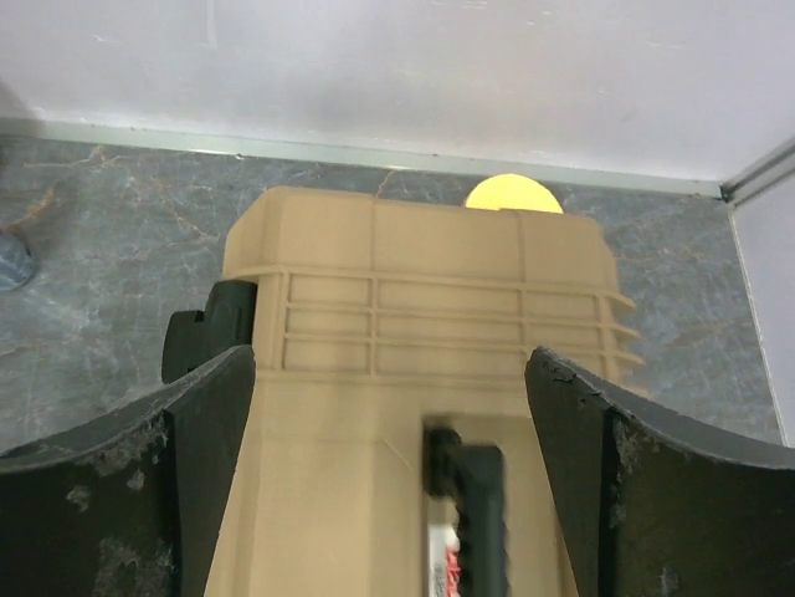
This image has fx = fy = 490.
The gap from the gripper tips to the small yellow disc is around 40 centimetres.
